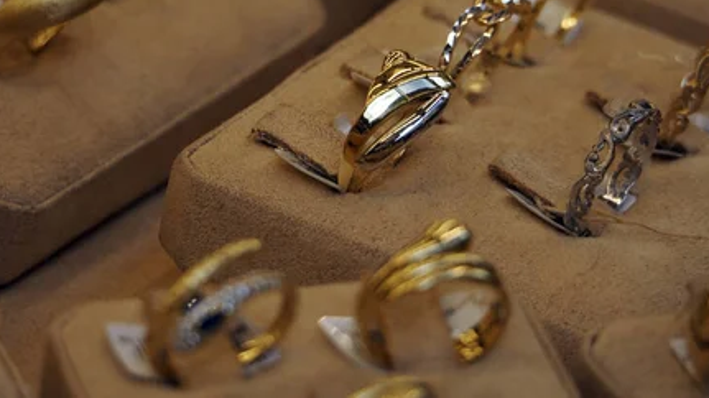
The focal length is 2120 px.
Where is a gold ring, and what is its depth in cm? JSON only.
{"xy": [430, 277], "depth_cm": 28.7}
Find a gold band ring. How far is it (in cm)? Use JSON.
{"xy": [217, 303], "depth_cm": 27.9}
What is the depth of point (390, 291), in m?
0.287
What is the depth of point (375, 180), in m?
0.333
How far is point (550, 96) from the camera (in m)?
0.356
